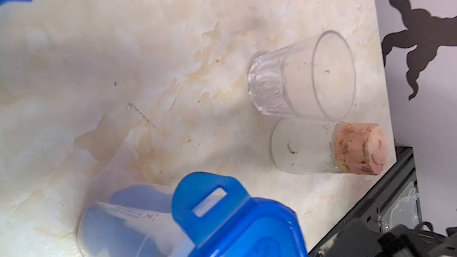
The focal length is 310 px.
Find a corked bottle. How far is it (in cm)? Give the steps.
Position in the image: (311, 146)
Edge pixels: (271, 145), (389, 147)
Span in pixels = √((389 − 271)² + (147 − 145)²) = 118 px
Real span ≈ 12.3 cm
Depth = focal length × real span / span in pixels = 310 × 12.3 / 118 = 32.3 cm
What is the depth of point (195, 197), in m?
0.136
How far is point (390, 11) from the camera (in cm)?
66.7
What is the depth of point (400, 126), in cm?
70.7
